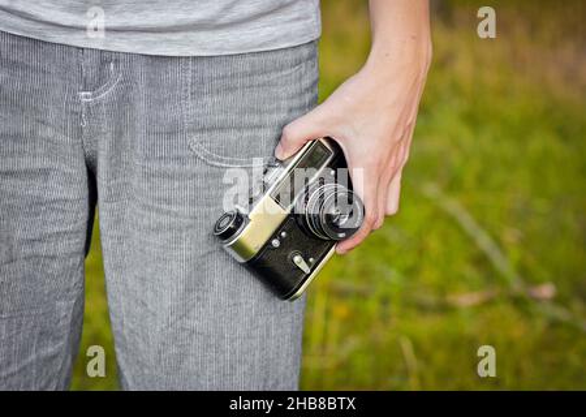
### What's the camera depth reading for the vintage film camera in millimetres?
1151

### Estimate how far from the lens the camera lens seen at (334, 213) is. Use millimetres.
1132

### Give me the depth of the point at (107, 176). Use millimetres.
1096

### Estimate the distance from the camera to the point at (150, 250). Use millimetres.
1110

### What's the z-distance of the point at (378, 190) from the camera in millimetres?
1134

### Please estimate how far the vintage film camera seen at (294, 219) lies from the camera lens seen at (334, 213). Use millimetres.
38

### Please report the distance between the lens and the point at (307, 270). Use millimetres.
1165

